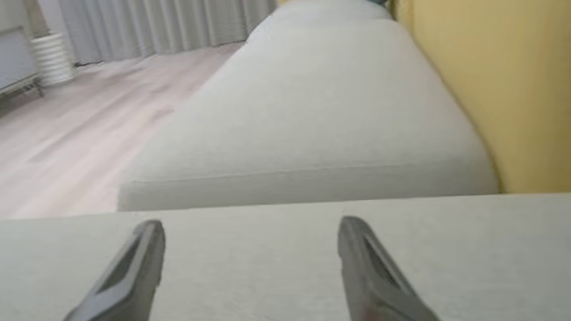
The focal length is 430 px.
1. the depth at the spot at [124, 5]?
about 379 centimeters
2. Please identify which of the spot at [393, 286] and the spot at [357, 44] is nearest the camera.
the spot at [393, 286]
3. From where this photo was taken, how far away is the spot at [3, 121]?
about 252 centimeters
